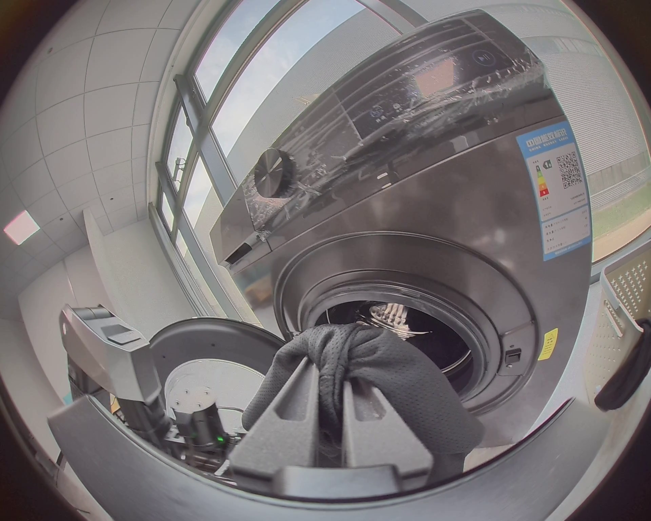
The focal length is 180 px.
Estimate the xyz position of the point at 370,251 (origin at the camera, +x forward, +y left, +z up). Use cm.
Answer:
(19.1, -5.0, 1.0)

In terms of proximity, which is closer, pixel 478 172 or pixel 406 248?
pixel 478 172

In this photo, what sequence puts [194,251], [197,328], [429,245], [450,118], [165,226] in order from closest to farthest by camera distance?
[450,118]
[429,245]
[197,328]
[194,251]
[165,226]

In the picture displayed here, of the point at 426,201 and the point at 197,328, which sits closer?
the point at 426,201

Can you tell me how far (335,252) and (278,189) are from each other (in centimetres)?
10.2

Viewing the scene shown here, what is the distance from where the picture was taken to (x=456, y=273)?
0.497 feet

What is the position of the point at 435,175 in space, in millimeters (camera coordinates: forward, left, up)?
(123, -91, 70)

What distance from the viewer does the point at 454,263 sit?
0.148 meters

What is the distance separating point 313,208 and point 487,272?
7.61 inches

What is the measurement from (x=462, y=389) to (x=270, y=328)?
42.3cm

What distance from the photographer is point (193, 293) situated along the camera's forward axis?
9.528 ft

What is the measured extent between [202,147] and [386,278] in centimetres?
170.0

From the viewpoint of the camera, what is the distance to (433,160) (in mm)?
118

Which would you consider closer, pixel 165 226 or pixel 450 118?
pixel 450 118

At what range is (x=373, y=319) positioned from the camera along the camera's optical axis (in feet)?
2.054

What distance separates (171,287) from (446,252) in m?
3.966

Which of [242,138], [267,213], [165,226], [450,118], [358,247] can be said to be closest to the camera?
[450,118]

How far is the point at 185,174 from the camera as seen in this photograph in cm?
161.3

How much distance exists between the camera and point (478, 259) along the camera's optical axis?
5.20 inches

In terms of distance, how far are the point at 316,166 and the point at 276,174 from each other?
0.052 m

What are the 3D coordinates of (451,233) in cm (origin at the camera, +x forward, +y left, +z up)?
(13.7, -11.2, 2.4)

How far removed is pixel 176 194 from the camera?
6.533 ft

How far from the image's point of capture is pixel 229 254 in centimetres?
33.5
